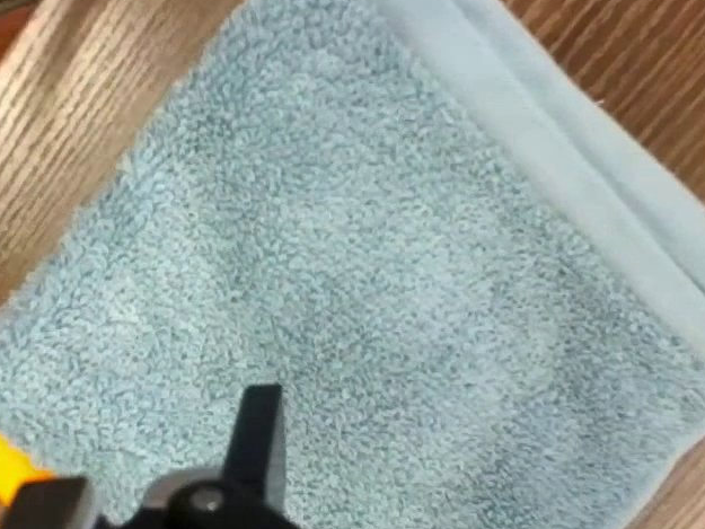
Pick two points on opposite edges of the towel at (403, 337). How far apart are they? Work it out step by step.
Actual span ≈ 19.7 cm
Opposite edges: (143, 127), (627, 519)
Span in pixels = √((627 − 143)² + (519 − 127)²) = 623 px
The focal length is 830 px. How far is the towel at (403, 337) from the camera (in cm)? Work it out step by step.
Depth = focal length × actual span / span in pixels = 830 × 19.7 / 623 = 26.2 cm
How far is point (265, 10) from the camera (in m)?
0.225
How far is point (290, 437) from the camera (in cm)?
25.9
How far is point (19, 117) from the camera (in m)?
0.226
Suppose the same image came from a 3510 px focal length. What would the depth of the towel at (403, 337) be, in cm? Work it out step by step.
Depth = focal length × actual span / span in pixels = 3510 × 19.7 / 623 = 111.0 cm
